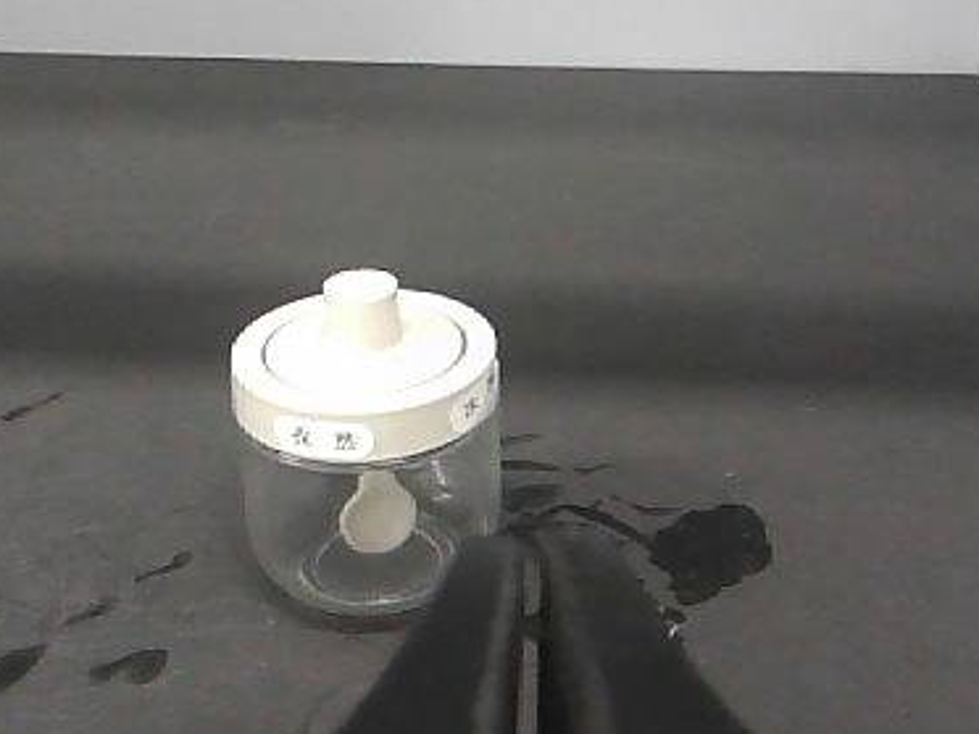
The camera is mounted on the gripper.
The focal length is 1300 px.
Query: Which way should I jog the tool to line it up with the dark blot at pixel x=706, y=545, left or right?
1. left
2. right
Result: 2. right
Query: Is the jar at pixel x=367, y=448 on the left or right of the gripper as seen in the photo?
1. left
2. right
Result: 1. left
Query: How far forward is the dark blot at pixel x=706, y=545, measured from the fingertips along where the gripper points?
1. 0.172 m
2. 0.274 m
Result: 2. 0.274 m
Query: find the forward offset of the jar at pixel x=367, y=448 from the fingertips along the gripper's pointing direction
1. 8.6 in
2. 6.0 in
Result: 1. 8.6 in
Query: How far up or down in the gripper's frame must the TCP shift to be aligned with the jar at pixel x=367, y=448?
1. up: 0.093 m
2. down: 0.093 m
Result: 2. down: 0.093 m
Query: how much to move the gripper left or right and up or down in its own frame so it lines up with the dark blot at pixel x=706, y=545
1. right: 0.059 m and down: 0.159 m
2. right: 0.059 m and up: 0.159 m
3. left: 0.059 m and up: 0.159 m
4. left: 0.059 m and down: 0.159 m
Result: 1. right: 0.059 m and down: 0.159 m
